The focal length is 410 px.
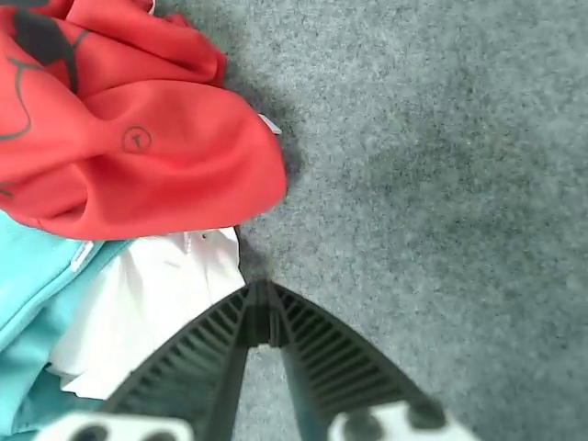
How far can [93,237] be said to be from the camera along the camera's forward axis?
174 mm

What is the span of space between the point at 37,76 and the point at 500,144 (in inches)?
8.48

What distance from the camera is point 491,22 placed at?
224 millimetres

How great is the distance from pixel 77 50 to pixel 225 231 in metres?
0.110

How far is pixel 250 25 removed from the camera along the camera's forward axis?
0.243 m

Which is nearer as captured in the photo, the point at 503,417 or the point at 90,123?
the point at 90,123

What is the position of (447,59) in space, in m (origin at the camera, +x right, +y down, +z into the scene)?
(0.084, -0.088, 0.226)

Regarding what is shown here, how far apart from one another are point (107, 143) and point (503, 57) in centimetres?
20.3

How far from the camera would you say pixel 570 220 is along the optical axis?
0.703 ft

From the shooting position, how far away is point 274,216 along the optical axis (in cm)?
23.6

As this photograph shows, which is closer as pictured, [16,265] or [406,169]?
[16,265]

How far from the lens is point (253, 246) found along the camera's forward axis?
237 mm

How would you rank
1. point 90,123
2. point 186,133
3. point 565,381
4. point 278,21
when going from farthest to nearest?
point 278,21, point 565,381, point 186,133, point 90,123

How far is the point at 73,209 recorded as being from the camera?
179 millimetres

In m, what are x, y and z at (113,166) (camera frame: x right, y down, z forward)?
(-0.075, -0.023, 0.173)

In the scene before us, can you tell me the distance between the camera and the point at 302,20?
23.9cm

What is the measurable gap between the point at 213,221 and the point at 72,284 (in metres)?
0.069

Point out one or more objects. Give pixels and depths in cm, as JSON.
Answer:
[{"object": "red shirt", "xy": [138, 147], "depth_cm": 16.1}, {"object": "teal shirt", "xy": [28, 293], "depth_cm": 17.9}, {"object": "white shirt", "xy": [161, 299], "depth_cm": 20.3}]
